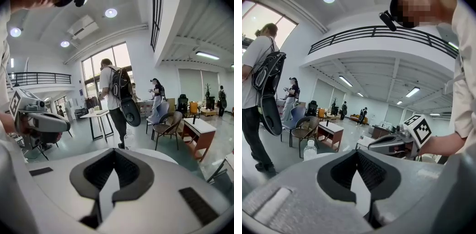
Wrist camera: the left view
[request] What is the true 3D distance from the point at (x=126, y=68) to the point at (x=123, y=61) (meters)? Roughly is fine. Reply in plain English.
[reply] Around 0.5 m, point to point.
[request] Distance of the point at (x=146, y=78) from the lens (meters)? Roughly is fine. Reply in plain English.
[reply] Roughly 3.1 m.
[request] Depth to the point at (x=105, y=84), please. Report lengths in meters. Roughly is fine. Reply in plain English.
[reply] Roughly 1.0 m.
